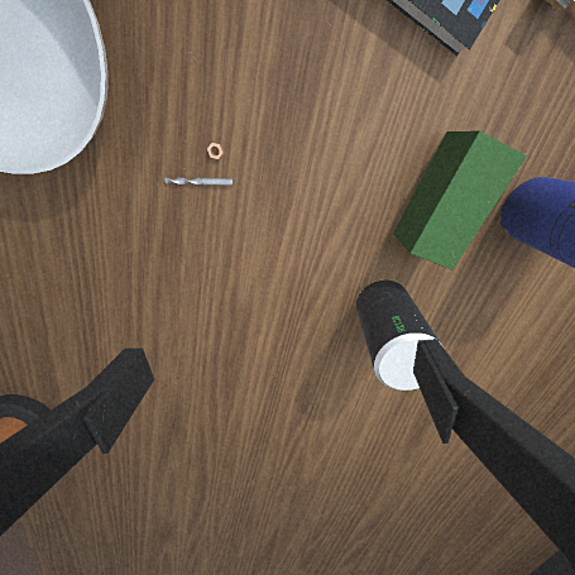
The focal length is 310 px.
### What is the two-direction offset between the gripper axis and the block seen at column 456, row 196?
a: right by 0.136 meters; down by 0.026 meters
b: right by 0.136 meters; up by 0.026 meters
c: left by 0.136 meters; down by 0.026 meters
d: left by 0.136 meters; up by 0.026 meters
b

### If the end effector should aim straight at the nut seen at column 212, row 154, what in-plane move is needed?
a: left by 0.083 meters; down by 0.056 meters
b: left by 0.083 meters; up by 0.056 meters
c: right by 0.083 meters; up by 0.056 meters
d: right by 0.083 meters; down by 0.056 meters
b

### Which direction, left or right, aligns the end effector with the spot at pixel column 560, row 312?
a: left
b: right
b

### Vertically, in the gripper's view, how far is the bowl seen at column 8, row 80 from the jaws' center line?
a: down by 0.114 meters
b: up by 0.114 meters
b

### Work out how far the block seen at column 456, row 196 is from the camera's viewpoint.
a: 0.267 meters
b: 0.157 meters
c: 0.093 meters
a

